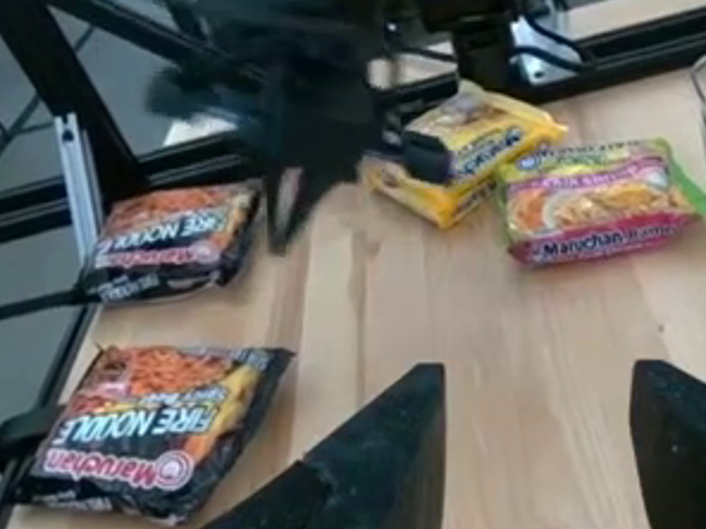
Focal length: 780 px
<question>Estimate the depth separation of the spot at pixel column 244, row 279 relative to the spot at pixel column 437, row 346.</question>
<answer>125 millimetres.</answer>
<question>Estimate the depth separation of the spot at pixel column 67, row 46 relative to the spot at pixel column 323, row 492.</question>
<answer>598 millimetres.</answer>
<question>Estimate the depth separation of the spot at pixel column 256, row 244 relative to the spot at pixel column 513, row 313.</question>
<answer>159 millimetres.</answer>
